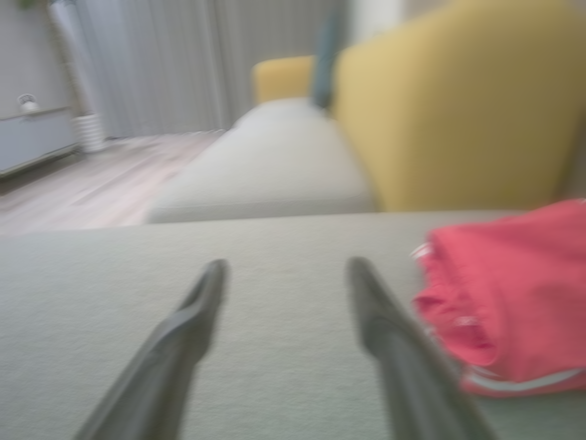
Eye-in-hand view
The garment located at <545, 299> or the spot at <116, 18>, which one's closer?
the garment located at <545, 299>
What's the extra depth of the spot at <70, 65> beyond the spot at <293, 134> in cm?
176 cm
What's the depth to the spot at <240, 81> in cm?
356 cm
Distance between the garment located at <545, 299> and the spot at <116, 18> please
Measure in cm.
439 cm
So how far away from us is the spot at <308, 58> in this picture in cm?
268 cm
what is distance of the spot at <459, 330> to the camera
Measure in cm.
21 cm
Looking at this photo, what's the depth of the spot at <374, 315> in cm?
8 cm
